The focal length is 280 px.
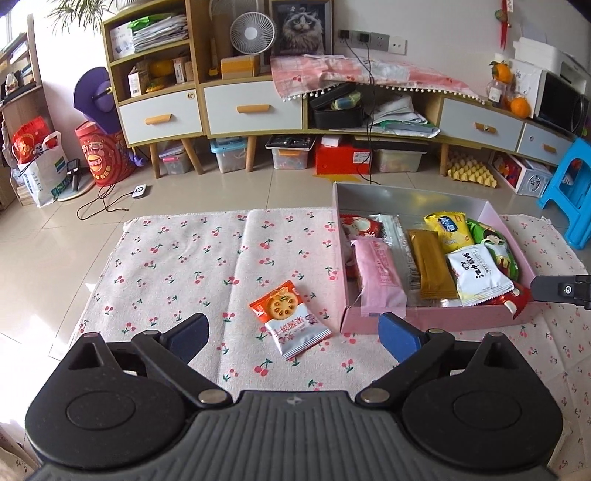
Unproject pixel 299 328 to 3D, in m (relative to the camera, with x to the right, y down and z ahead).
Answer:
(0.005, 0.070, 0.245)

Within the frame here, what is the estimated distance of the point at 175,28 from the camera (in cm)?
65.5

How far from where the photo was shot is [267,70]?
87.1 cm

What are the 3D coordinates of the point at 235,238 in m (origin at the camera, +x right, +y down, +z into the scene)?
(-0.074, -0.017, 0.348)

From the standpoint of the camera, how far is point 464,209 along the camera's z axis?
1.175 ft

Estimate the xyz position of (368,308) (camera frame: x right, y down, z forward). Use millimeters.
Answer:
(61, 46, 215)

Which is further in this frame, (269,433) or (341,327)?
(341,327)

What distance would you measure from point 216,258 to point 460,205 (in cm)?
35.4

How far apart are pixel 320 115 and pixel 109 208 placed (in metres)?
0.953

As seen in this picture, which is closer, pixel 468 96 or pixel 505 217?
pixel 505 217

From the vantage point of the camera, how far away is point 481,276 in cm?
23.3

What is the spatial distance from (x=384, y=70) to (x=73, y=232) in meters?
1.437

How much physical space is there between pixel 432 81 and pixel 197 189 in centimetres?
104.1

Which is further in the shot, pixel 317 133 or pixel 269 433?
pixel 317 133

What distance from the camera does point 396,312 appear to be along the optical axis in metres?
0.214

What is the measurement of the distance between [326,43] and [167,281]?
113.4cm

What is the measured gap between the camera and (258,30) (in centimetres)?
77.6

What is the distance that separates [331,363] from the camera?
0.750ft

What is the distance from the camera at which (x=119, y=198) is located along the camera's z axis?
1.041m

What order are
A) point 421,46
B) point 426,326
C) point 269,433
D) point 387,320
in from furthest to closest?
point 421,46
point 426,326
point 387,320
point 269,433

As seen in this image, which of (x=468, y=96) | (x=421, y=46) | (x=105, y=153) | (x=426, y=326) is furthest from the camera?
(x=105, y=153)

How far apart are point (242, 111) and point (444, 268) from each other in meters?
0.903

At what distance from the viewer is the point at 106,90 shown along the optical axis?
0.818 meters
